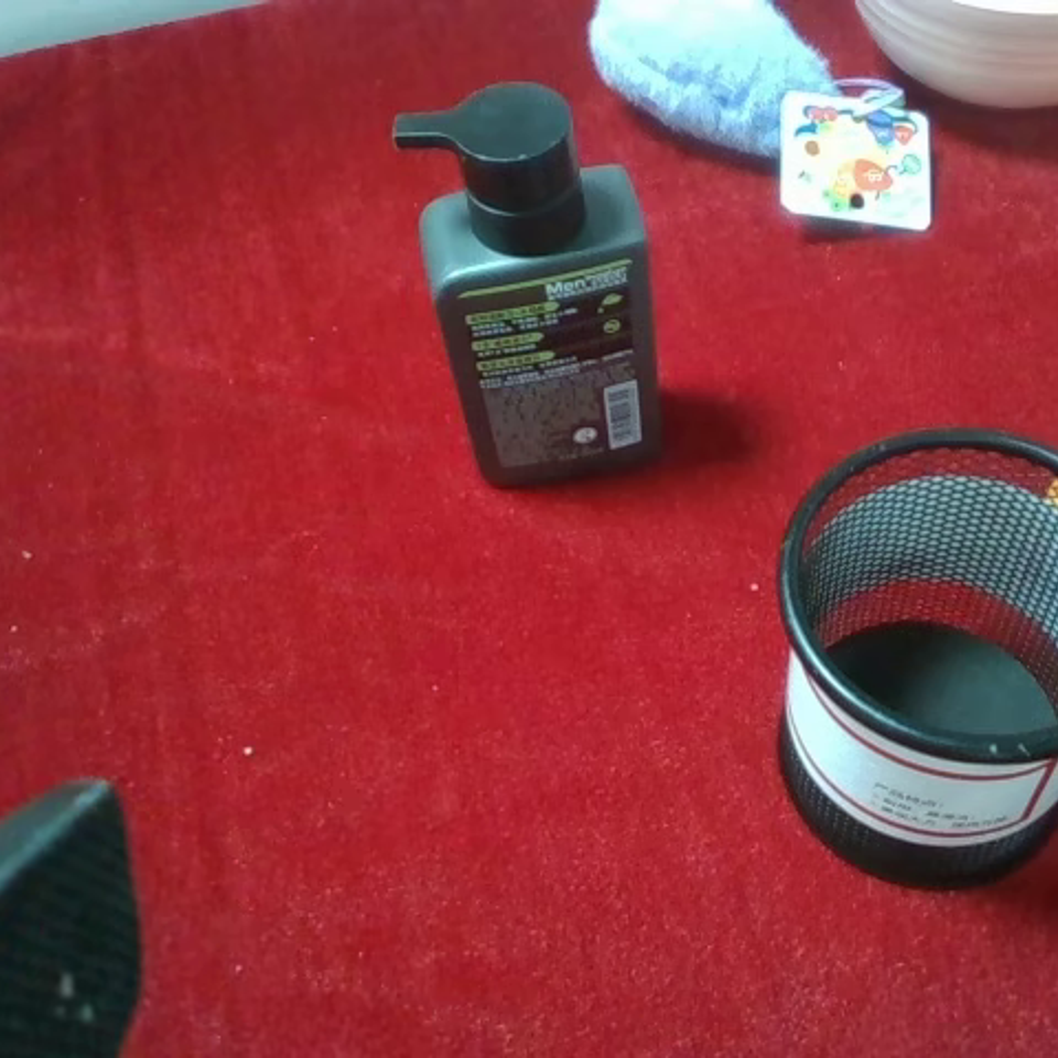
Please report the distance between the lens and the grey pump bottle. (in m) 0.378 meters.
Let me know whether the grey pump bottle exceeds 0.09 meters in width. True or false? False.
